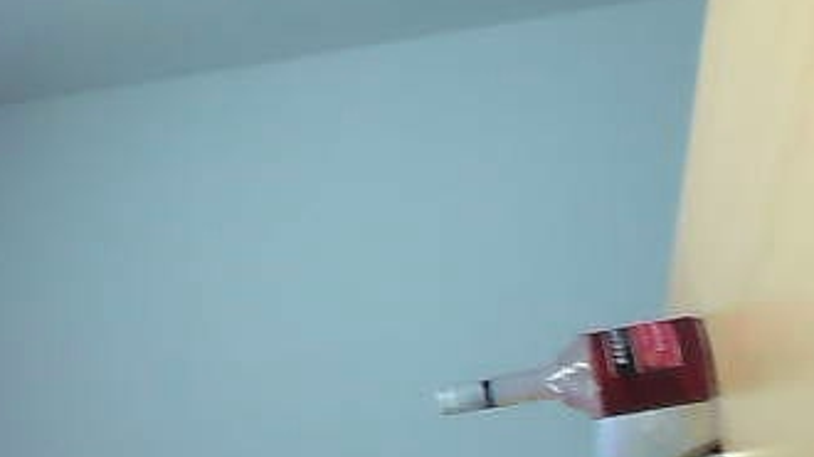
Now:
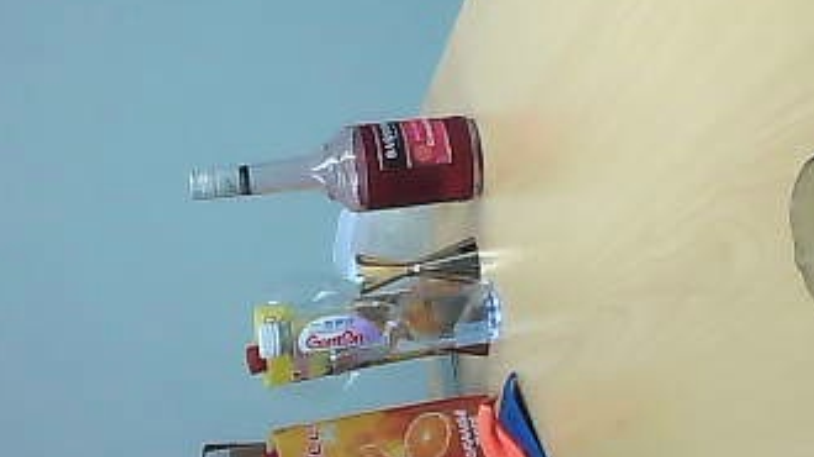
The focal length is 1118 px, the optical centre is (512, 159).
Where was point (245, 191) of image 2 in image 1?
[488, 404]
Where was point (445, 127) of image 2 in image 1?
[673, 329]
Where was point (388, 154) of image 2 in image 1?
[619, 361]
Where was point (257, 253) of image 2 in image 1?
[548, 447]
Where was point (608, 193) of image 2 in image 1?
[804, 404]
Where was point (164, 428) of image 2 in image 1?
out of view
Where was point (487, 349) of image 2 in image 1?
out of view
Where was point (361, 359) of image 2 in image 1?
out of view
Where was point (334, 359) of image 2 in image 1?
out of view
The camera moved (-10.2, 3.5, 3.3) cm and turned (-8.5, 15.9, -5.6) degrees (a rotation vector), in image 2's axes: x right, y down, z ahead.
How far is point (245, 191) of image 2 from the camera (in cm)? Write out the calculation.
In image 1: (488, 404)
Lens distortion: small
Corrected for the turn = (488, 404) rotated by (8.5, -15.9, 5.6) degrees = (155, 222)
Disparity in x = 155 − 245 = -90 px
Pixels from centre = 155 − 512 = -357 px
Depth = (focal length × move right − pixels from centre × move ahead) / disparity = (1118 × (-10.2) − (-357) × 3.3) / (-90) = (-11403.6 − (-1178.1)) / (-90) = -10225.5 / (-90) = 113.6 cm
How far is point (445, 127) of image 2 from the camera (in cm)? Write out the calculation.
In image 1: (673, 329)
Lens distortion: small
Corrected for the turn = (673, 329) rotated by (8.5, -15.9, 5.6) degrees = (351, 161)
Disparity in x = 351 − 445 = -94 px
Pixels from centre = 351 − 512 = -161 px
Depth = (focal length × move right − pixels from centre × move ahead) / disparity = (1118 × (-10.2) − (-161) × 3.3) / (-94) = (-11403.6 − (-531.3)) / (-94) = -10872.3 / (-94) = 115.7 cm
